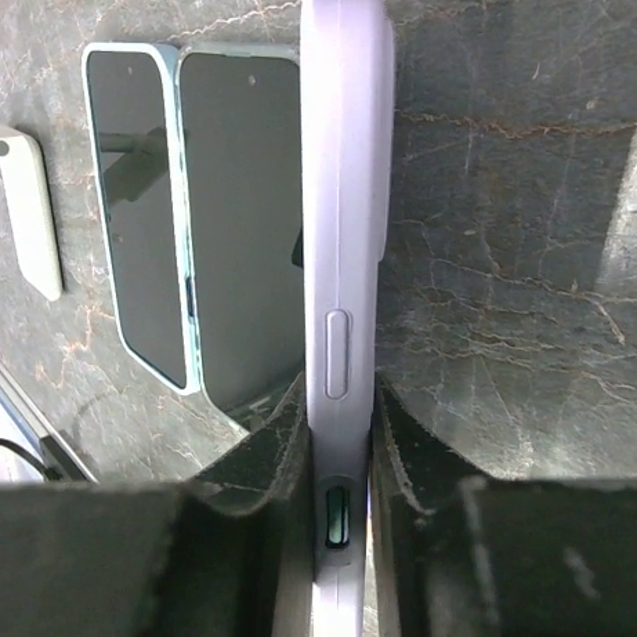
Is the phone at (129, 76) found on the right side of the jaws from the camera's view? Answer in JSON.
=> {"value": false}
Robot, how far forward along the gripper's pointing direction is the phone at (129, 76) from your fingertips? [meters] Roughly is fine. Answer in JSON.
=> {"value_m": 0.13}
